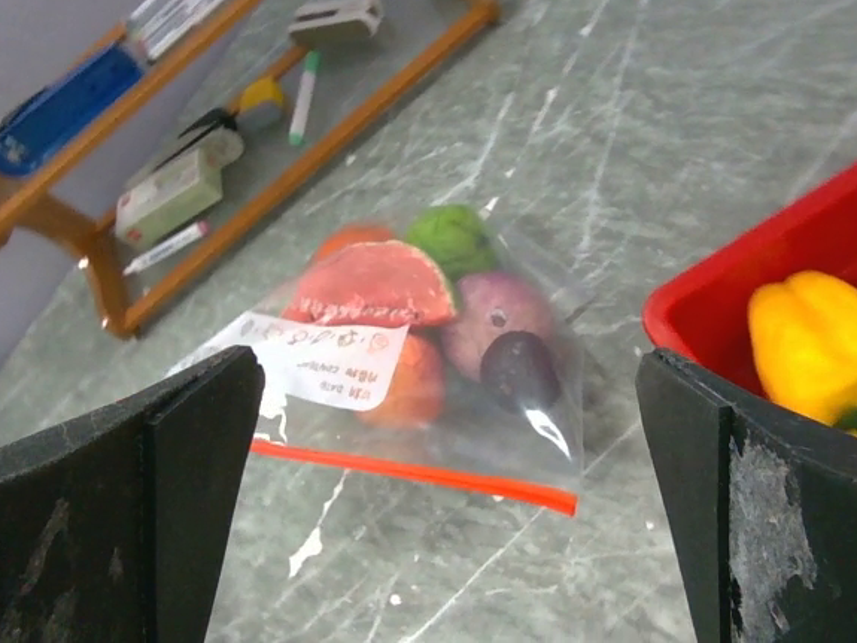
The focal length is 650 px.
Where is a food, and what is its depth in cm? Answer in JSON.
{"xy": [835, 352], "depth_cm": 30.8}
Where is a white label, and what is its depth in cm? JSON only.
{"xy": [327, 363], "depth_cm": 36.7}
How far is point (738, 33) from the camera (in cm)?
50.7
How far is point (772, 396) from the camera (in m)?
0.326
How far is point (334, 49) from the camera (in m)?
0.709
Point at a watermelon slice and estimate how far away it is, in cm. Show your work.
Pixel: (379, 285)
Endpoints: (298, 284), (449, 284)
Size in pixels = 449 - 298 = 151 px
Physical size ≈ 9.9 cm
Depth = focal length × physical size / size in pixels = 650 × 9.9 / 151 = 42.6 cm
